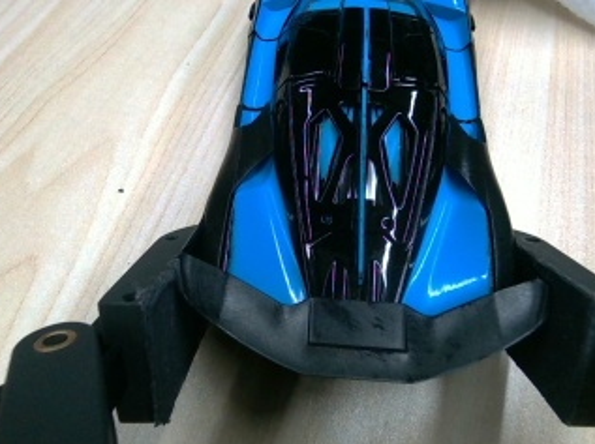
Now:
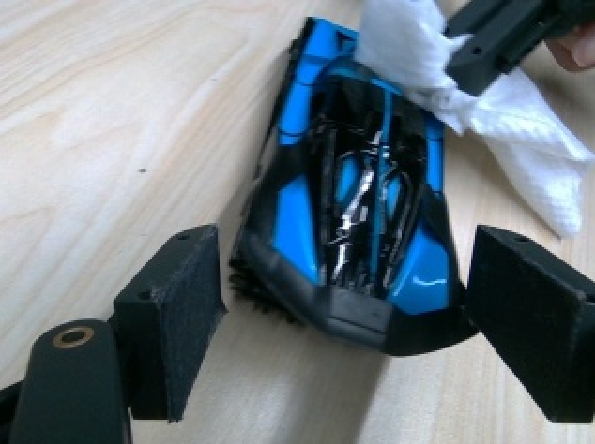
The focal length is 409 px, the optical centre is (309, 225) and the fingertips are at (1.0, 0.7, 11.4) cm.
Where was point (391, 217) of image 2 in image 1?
[396, 179]
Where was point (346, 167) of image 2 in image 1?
[323, 131]
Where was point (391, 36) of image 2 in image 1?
out of view
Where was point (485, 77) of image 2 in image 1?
out of view
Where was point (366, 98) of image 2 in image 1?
[337, 29]
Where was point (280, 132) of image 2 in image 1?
[242, 108]
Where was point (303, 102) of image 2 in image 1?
[267, 62]
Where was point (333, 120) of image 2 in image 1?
[297, 75]
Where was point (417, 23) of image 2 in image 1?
out of view
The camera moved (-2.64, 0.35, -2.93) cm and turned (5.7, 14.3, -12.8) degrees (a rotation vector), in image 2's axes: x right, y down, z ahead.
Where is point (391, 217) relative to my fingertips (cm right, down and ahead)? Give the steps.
Same point in image 1: (396, 179)
Lens distortion: small
With the camera's turn undone = (396, 179) rotated by (-5.7, -14.3, 12.8) degrees = (297, 229)
Parallax in x = 297 - 391 = -94 px
Pixels from centre = 297 - 309 = -12 px
Depth = (focal length * move right - pixels from centre * move ahead) / parallax = (409 * (-2.64) - (-12) * (-2.93)) / (-94) = (-1079.76 - 35.16) / (-94) = -1114.92 / (-94) = 11.9 cm
Right of the camera = (x - centre x) * depth / focal length = (391 - 309) * 11.9 / 409 = 2.4 cm
Down from the camera = (y - centre y) * depth / focal length = (217 - 225) * 11.9 / 409 = -0.2 cm
Offset = (right, down, depth) - fingertips = (2.4, -0.2, 11.9) - (1.0, 0.7, 11.4) = (1.4, -0.9, 0.5) cm
Between the fingers? maybe
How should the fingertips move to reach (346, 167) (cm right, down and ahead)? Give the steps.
Same point in image 1: (323, 131)
Lens distortion: small
With the camera's turn undone = (323, 131) rotated by (-5.7, -14.3, 12.8) degrees = (237, 166)
Parallax in x = 237 - 346 = -109 px
Pixels from centre = 237 - 309 = -72 px
Depth = (focal length * move right - pixels from centre * move ahead) / parallax = (409 * (-2.64) - (-72) * (-2.93)) / (-109) = (-1079.76 - 210.96) / (-109) = -1290.72 / (-109) = 11.8 cm
Right of the camera = (x - centre x) * depth / focal length = (346 - 309) * 11.8 / 409 = 1.1 cm
Down from the camera = (y - centre y) * depth / focal length = (167 - 225) * 11.8 / 409 = -1.7 cm
Offset = (right, down, depth) - fingertips = (1.1, -1.7, 11.8) - (1.0, 0.7, 11.4) = (0.1, -2.4, 0.4) cm
Between the fingers? no
